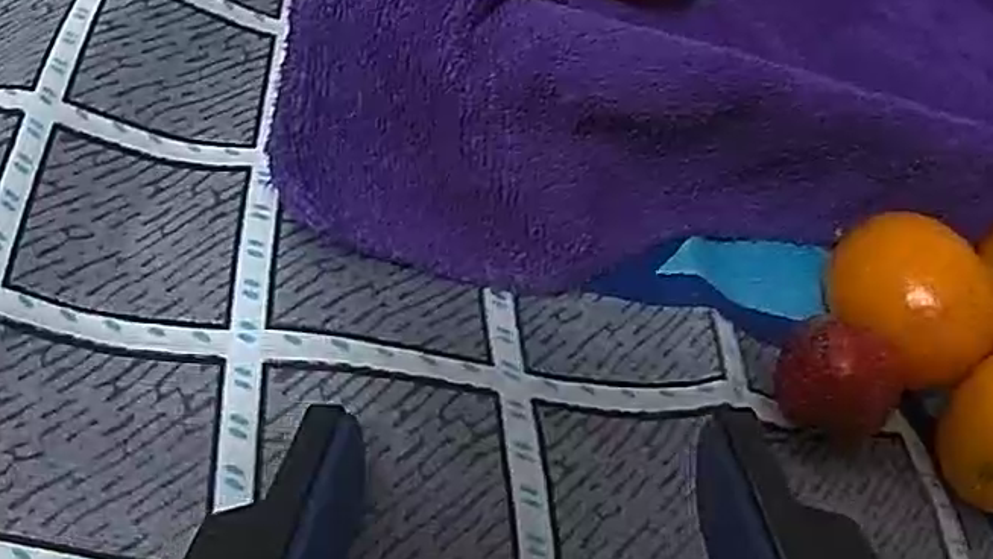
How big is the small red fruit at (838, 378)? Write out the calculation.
Real size ≈ 1.9 cm
Opposite edges: (819, 430), (858, 326)
Apparent size = √((858 - 819)² + (430 - 326)²) = 111 px
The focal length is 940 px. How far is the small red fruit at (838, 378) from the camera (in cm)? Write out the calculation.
Depth = focal length × real size / apparent size = 940 × 1.9 / 111 = 16.1 cm
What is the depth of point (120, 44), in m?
0.17
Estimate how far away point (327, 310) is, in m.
0.14
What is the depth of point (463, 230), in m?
0.16
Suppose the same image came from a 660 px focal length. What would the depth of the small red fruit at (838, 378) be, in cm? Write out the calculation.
Depth = focal length × real size / apparent size = 660 × 1.9 / 111 = 11.3 cm
